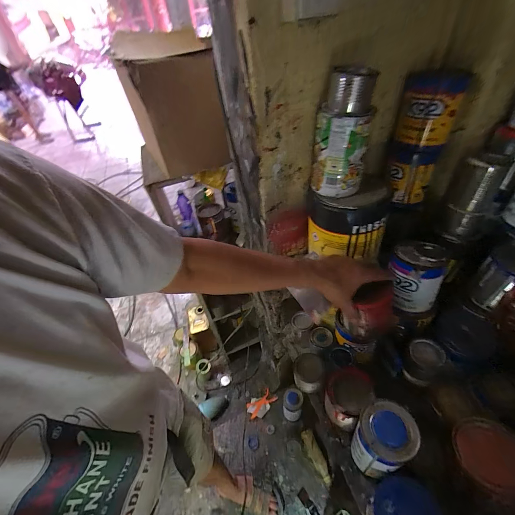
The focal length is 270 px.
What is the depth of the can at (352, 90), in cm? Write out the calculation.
Endpoints: (327, 89), (374, 89)
Physical size ≈ 8.0 cm
Size in pixels = 374 − 327 = 47 px
Distance = focal length × physical size ÷ size in pixels = 270 × 8.0 ÷ 47 = 46.0 cm
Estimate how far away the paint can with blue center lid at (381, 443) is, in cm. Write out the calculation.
Endpoints: (381, 399), (381, 477)
Physical size ≈ 13.4 cm
Size in pixels = 477 − 399 = 78 px
Distance = focal length × physical size ÷ size in pixels = 270 × 13.4 ÷ 78 = 46.4 cm
